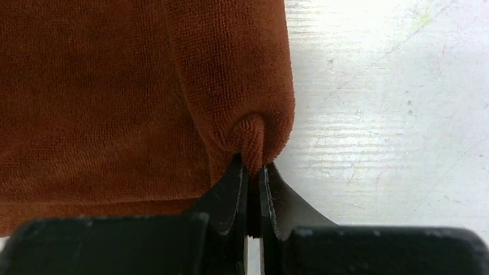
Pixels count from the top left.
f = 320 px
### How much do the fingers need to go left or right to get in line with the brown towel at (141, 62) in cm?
About 5.0 centimeters to the left, I think.

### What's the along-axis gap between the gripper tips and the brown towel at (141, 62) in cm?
3.0 centimeters.

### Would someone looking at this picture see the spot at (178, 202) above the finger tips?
No.

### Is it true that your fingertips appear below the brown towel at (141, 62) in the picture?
Yes.

